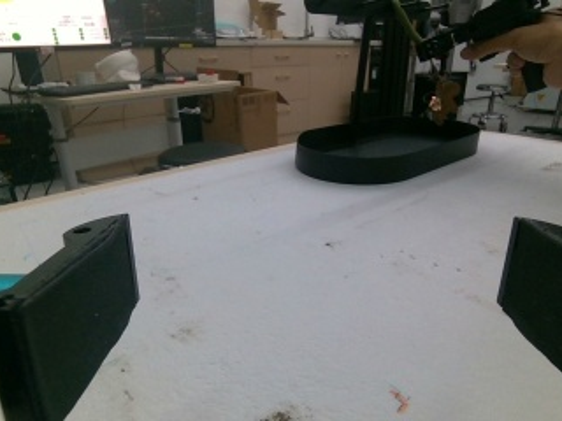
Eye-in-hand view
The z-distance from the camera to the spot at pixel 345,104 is 347 cm.
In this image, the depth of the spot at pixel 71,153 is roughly 169 cm.
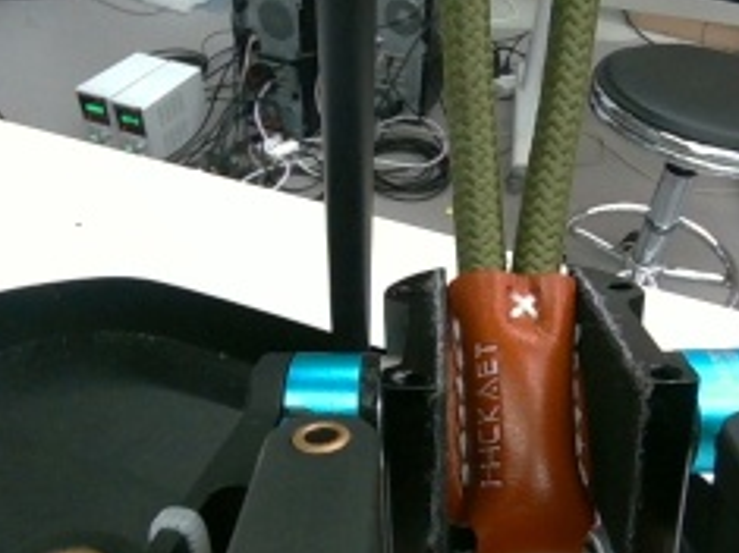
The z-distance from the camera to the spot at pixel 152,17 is 215 cm.
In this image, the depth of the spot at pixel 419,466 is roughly 7 cm.
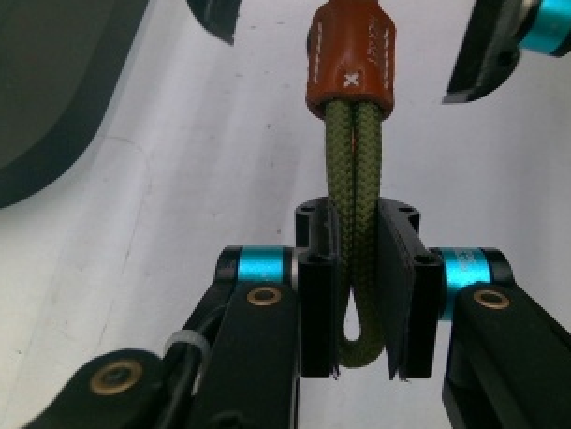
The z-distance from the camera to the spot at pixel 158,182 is 24 cm.
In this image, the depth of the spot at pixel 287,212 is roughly 23 cm.
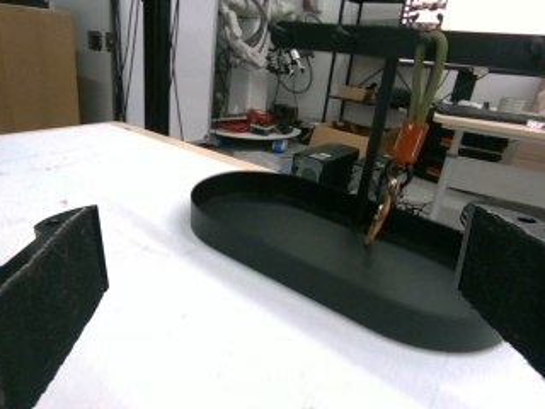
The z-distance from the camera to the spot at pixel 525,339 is 8 cm.
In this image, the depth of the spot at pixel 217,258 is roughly 32 cm.
